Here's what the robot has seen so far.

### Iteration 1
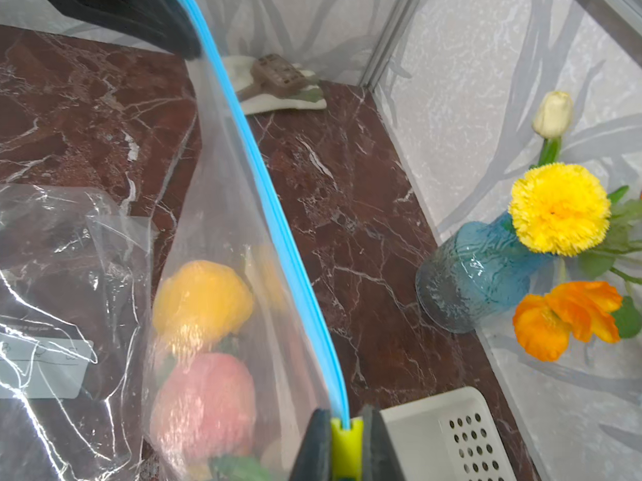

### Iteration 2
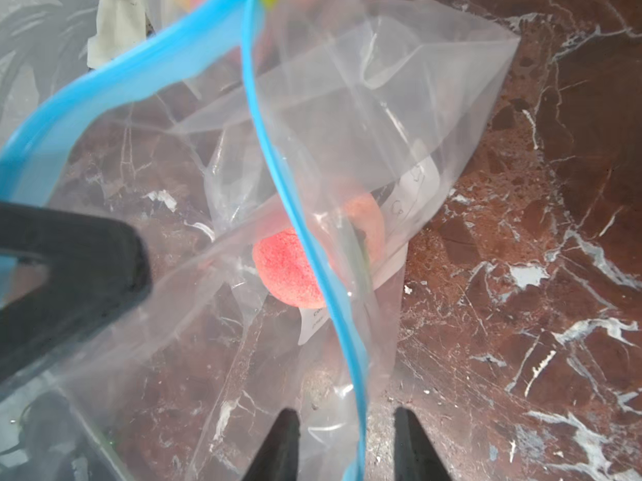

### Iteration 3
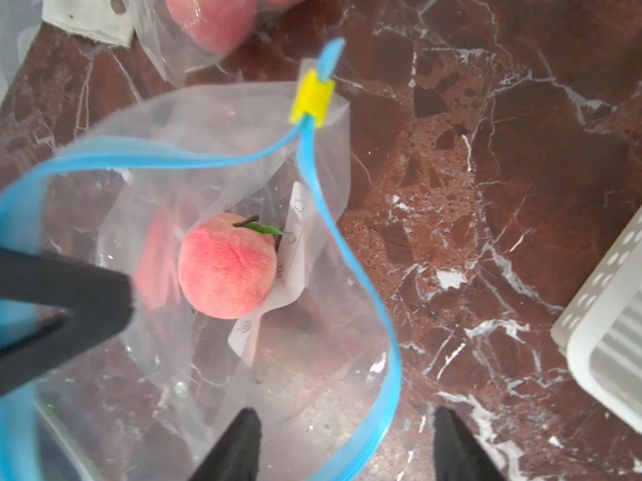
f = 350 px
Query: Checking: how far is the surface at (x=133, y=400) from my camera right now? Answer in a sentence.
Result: The camera sees the surface at (x=133, y=400) at a depth of 352 millimetres.
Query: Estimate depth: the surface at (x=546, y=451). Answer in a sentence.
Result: Relative to the camera, the surface at (x=546, y=451) sits at a depth of 230 millimetres.
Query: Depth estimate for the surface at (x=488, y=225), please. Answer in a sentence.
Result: The distance from the camera to the surface at (x=488, y=225) is 249 millimetres.
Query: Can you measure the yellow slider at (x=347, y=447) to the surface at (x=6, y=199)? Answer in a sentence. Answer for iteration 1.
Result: A string stretched from the yellow slider at (x=347, y=447) to the surface at (x=6, y=199) would measure 494 millimetres.
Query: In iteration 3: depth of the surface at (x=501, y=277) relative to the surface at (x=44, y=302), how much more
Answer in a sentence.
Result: The distance from the camera to the surface at (x=501, y=277) exceeds that to the surface at (x=44, y=302) by 144 millimetres.
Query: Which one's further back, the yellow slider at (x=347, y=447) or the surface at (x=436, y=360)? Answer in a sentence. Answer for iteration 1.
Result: When the yellow slider at (x=347, y=447) and the surface at (x=436, y=360) are compared by camera distance, the farther is the surface at (x=436, y=360).
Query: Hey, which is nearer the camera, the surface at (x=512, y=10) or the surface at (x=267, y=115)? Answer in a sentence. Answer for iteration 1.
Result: The surface at (x=512, y=10) and the surface at (x=267, y=115) differ in depth, and the closer of them is the surface at (x=512, y=10).
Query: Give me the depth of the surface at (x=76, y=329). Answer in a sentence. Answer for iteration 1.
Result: The distance from the camera to the surface at (x=76, y=329) is 374 millimetres.
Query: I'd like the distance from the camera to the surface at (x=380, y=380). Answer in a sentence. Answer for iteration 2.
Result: The depth of the surface at (x=380, y=380) is 255 millimetres.
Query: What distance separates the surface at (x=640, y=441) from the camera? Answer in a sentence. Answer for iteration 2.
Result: The camera is separated from the surface at (x=640, y=441) by 186 millimetres.
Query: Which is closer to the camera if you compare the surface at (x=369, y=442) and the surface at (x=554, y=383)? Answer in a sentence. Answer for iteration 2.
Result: Weighing the surface at (x=369, y=442) against the surface at (x=554, y=383) for camera distance, the nearer is the surface at (x=554, y=383).
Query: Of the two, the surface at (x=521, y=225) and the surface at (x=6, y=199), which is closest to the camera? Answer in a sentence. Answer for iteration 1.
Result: Depth-wise, of the surface at (x=521, y=225) and the surface at (x=6, y=199), the nearer is the surface at (x=521, y=225).
